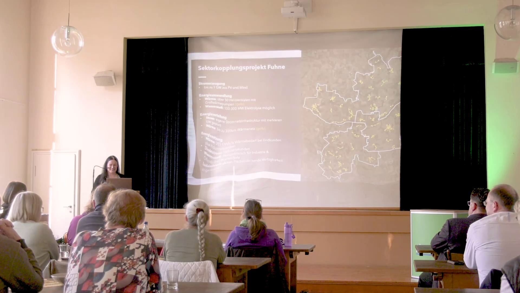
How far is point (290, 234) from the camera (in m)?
4.58
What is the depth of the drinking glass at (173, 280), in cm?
257.8
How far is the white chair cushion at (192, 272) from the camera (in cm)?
314.5
